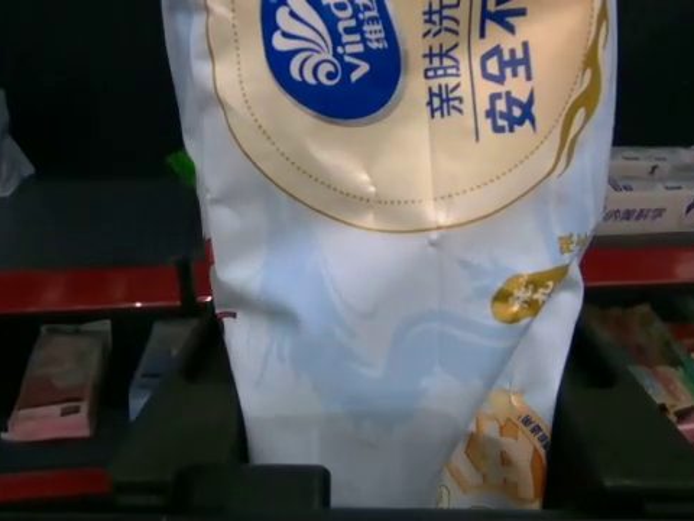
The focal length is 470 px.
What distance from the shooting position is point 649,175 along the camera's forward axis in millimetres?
503

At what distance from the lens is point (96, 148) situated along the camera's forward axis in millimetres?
584

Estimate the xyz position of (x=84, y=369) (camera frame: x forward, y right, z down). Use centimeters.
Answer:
(75.4, -42.0, 17.5)

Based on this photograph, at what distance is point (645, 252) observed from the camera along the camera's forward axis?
48.9 cm

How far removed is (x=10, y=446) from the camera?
708mm

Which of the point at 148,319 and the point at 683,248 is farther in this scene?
the point at 148,319

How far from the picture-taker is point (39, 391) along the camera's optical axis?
726 mm

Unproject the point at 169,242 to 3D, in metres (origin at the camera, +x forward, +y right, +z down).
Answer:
(0.456, -0.171, -0.017)

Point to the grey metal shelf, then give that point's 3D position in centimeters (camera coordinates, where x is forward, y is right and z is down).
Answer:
(41, 225), at (46.4, -30.1, -3.5)

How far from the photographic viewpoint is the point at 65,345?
781 mm

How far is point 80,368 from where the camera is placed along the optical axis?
75.6 centimetres

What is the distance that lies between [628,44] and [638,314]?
49.5 centimetres

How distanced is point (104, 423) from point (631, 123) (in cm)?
92.3

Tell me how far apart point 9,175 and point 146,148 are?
15.0 centimetres

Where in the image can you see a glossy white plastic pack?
(396, 248)

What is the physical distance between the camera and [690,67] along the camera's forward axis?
0.692 m

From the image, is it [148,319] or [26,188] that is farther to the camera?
[148,319]

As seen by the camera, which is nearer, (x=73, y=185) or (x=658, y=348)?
(x=73, y=185)

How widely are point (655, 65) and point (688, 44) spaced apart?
0.153 feet
